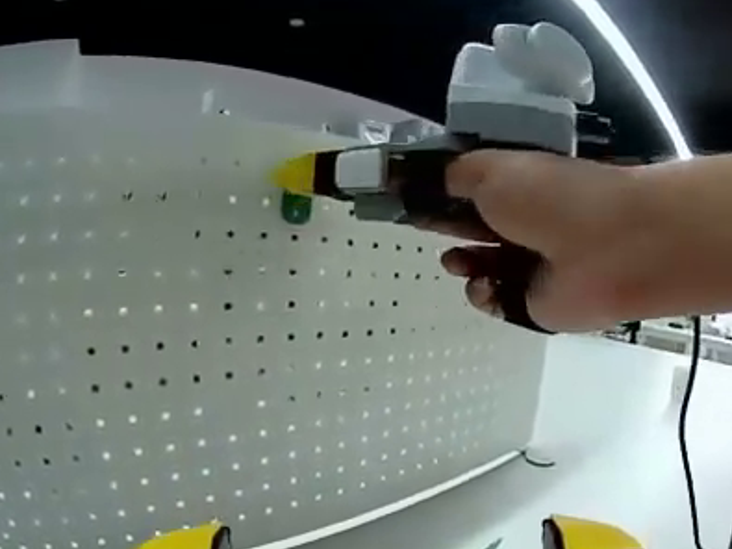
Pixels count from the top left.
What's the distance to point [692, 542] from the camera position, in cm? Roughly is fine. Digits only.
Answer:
24
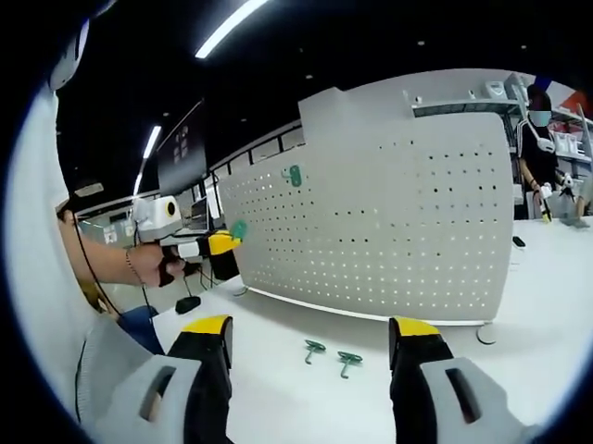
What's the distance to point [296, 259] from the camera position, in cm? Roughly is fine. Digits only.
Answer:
45
